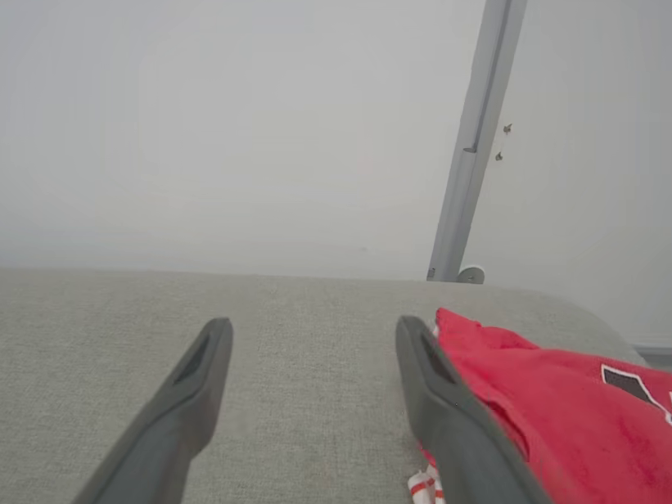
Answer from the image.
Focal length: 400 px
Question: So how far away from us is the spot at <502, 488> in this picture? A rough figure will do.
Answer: 6 centimeters

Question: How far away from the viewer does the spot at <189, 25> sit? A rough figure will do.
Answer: 46 centimeters

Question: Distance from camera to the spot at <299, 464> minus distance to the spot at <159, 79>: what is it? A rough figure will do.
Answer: -24 centimeters

